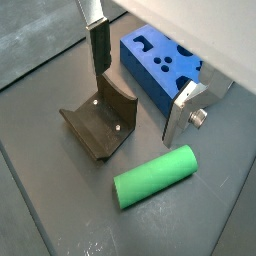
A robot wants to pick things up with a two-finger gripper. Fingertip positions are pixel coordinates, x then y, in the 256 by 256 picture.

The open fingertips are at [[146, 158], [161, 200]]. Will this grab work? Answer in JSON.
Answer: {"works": true}

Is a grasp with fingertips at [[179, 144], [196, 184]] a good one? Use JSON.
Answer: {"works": false, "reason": "off_balance"}

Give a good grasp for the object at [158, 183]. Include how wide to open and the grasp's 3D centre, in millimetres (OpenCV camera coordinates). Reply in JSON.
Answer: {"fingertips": [[148, 157], [163, 198]], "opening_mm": 64, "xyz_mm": [56, 69, 290]}

